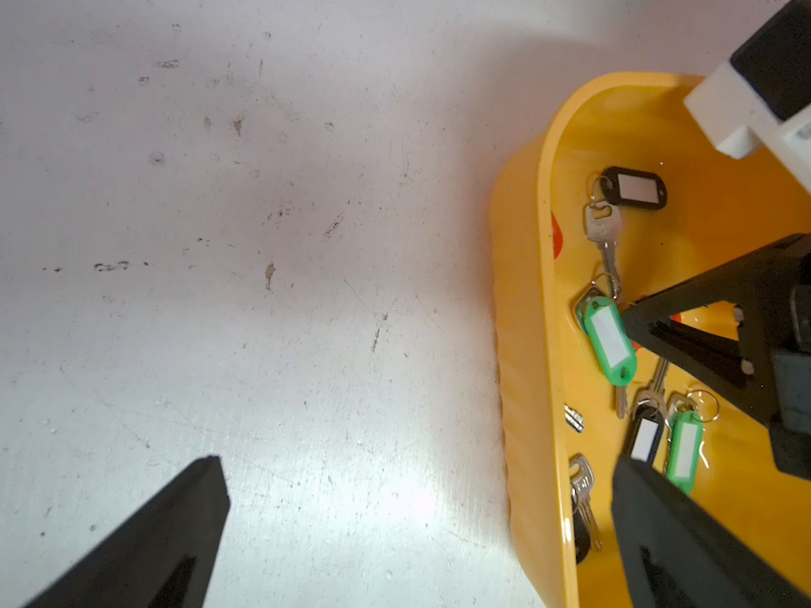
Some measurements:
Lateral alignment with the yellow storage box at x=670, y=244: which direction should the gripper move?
Right

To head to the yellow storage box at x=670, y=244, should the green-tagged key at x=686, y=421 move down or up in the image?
Up

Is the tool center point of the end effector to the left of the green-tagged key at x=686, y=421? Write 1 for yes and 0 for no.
1

